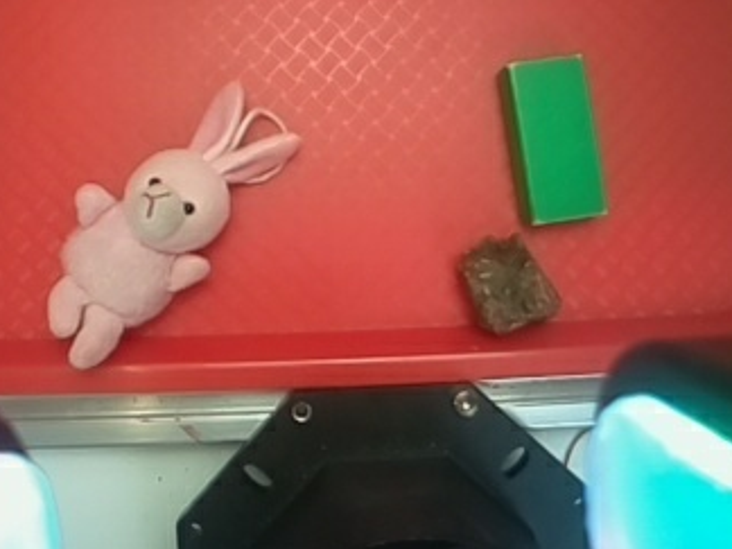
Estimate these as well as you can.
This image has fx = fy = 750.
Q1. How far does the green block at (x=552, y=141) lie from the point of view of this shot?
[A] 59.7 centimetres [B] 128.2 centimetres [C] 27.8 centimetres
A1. [C]

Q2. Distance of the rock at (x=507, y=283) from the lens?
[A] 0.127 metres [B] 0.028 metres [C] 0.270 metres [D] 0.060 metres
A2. [C]

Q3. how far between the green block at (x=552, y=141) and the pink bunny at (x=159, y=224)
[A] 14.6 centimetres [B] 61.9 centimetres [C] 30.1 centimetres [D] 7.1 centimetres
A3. [A]

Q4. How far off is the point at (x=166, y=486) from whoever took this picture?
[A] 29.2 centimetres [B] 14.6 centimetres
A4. [A]

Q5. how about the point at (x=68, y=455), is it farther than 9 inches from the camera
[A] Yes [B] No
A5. [A]

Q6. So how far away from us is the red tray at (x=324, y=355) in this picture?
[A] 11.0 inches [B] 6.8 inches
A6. [A]

